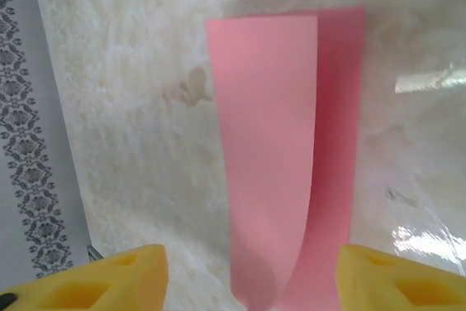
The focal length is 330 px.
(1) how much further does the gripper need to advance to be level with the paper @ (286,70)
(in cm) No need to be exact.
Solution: Roughly 10 centimetres.
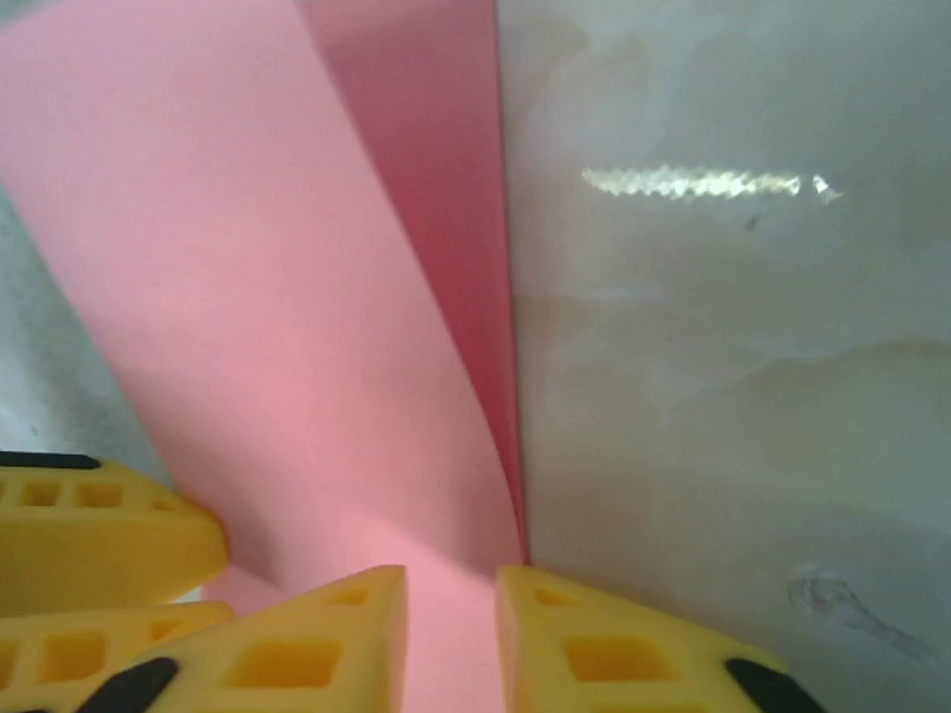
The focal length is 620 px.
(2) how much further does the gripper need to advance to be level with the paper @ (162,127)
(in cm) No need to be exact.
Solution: Roughly 5 centimetres.
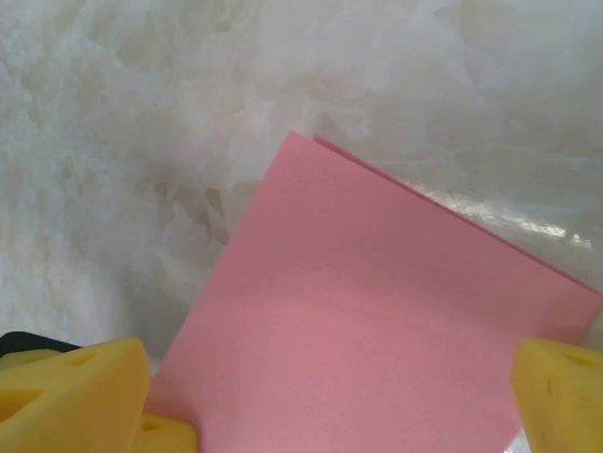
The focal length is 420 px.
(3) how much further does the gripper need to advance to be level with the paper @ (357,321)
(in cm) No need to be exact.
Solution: Roughly 3 centimetres.
